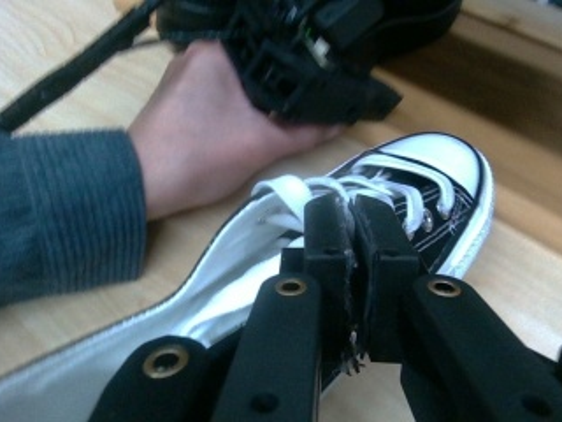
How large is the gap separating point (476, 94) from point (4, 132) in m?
0.321

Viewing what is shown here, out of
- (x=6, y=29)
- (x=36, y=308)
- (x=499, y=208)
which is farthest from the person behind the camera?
(x=6, y=29)

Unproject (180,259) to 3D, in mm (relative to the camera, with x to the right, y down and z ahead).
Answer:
(-60, 29, 232)

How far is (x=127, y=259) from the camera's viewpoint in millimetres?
202

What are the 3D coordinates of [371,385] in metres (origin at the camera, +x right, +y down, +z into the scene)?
(0.046, 0.089, 0.191)

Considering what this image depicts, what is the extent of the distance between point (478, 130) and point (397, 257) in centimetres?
25.1

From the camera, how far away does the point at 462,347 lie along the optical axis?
0.055 meters

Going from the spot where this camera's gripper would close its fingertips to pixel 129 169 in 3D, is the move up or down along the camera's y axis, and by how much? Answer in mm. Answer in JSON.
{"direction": "up", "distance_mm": 26}

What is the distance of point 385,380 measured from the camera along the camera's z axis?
0.192 metres

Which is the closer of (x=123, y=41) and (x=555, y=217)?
(x=123, y=41)

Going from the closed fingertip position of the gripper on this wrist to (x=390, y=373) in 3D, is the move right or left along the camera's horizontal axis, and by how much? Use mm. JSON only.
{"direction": "right", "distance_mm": 41}

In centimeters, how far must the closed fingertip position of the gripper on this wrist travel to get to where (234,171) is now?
10.8

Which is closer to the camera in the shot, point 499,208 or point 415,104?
point 499,208

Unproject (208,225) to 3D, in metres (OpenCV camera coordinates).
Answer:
(-0.045, 0.009, 0.244)

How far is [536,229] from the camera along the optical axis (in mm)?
229

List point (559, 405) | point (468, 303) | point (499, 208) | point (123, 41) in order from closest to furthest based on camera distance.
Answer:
point (559, 405)
point (468, 303)
point (123, 41)
point (499, 208)

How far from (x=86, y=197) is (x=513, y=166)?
0.269 m

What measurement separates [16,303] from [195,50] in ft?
0.555

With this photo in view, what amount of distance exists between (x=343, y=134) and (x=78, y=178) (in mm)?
179

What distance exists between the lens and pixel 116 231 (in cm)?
18.6

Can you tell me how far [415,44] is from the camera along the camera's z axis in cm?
32.8

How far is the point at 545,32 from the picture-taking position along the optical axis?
34.1cm

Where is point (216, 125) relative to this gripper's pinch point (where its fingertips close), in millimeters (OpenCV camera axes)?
(-50, -51, 90)

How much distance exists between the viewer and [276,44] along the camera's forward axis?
0.577ft

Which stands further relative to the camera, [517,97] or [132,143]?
[517,97]

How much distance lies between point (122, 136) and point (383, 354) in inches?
6.57

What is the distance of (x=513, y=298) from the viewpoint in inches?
8.45
